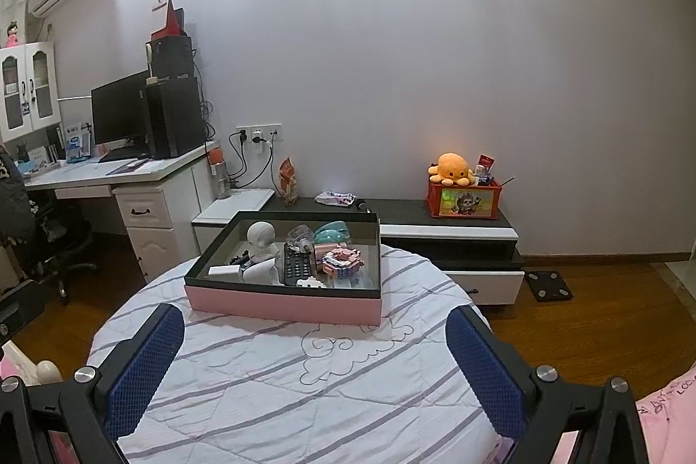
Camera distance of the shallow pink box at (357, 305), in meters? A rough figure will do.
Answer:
Approx. 0.39 meters.
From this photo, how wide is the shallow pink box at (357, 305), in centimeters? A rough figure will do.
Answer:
Approx. 30 centimeters.
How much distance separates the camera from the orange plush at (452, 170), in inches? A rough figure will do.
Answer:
Approx. 49 inches.
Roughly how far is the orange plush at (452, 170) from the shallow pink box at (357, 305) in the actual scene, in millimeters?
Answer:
Approx. 1069 millimeters.
